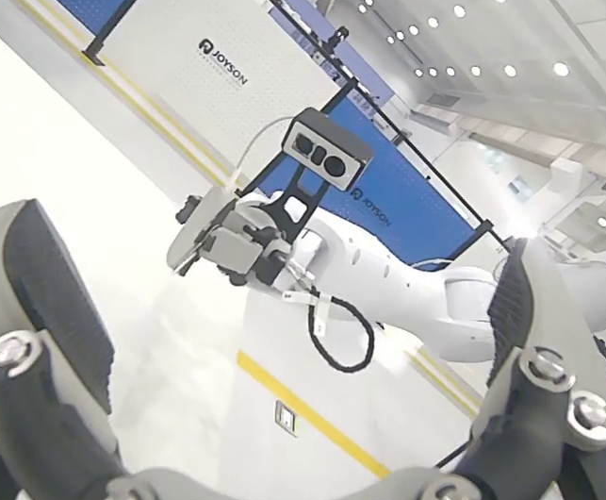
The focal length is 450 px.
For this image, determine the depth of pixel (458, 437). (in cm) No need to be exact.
361 centimetres.
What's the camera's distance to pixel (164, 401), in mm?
437 millimetres.
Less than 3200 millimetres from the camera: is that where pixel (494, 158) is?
No.
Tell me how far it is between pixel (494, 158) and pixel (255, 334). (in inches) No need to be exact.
229 inches.
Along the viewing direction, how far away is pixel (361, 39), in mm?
7198 millimetres.
